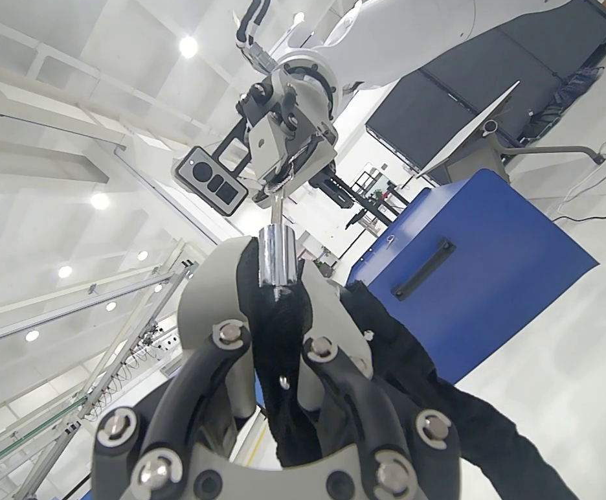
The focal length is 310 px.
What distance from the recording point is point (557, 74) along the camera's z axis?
138.05 inches

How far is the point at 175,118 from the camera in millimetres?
5490

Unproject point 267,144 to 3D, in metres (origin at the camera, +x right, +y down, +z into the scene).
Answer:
(-0.022, -0.064, 0.191)

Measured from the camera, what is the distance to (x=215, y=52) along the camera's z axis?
514.6cm

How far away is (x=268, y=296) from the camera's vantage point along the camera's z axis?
117 mm

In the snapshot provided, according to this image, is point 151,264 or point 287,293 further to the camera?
point 151,264

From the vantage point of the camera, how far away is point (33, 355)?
4925mm

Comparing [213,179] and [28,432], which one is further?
[28,432]

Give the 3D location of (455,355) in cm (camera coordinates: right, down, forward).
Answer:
(29.1, 20.2, 59.6)

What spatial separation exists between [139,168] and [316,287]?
6012 mm

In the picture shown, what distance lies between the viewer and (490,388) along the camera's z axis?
46.7cm

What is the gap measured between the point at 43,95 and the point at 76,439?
235.29 inches

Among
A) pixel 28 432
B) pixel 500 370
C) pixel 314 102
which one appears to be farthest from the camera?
pixel 28 432

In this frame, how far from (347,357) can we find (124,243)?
652.4 cm

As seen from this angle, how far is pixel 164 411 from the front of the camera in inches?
2.60

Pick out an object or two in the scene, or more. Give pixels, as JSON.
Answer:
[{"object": "key", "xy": [277, 212]}]

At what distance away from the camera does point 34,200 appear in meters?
3.77

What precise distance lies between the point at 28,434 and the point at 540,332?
7.18 meters
